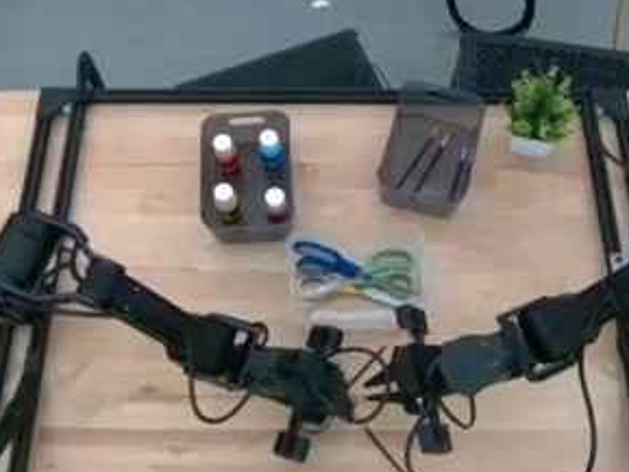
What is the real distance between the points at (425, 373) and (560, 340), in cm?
15.0
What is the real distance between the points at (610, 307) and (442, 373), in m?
0.193
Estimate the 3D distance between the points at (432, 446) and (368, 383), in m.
0.115
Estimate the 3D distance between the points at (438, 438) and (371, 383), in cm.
11.2
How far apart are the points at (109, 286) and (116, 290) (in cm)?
0.9
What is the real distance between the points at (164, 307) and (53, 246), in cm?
13.7
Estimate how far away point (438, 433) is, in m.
0.780
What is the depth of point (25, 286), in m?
0.689
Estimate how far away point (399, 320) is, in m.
0.841
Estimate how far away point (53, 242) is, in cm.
70.7
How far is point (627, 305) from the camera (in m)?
0.709
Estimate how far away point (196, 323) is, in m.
0.809
